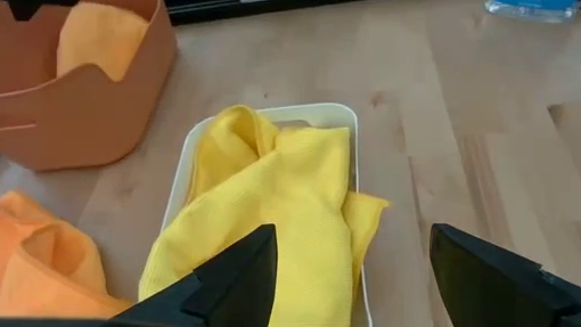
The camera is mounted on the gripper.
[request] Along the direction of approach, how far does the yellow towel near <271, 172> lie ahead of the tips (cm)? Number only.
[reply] 14.8
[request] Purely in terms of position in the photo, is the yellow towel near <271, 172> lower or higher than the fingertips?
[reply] higher
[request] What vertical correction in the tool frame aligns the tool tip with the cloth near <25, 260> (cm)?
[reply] 9.0 down
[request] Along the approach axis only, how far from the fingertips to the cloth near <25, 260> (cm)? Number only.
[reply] 13.6
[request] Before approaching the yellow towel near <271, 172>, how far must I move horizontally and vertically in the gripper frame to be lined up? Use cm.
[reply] 4.3 to the left, 2.6 down
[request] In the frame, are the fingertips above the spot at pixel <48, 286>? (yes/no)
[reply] yes
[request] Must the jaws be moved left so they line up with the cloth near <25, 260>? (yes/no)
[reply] yes
